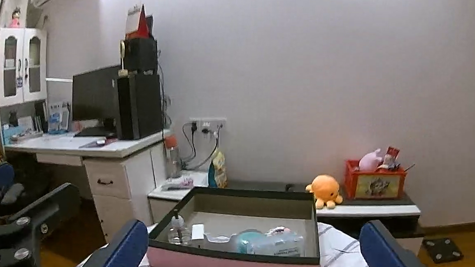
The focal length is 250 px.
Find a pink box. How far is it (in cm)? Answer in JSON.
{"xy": [233, 265], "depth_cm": 34.2}
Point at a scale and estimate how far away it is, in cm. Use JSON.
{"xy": [442, 249], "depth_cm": 122.2}
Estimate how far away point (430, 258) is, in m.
1.173
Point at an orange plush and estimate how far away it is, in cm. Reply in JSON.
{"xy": [323, 189], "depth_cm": 120.0}
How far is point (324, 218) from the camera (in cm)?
115.2
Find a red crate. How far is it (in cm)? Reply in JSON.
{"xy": [374, 182], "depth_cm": 122.1}
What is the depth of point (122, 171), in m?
1.110
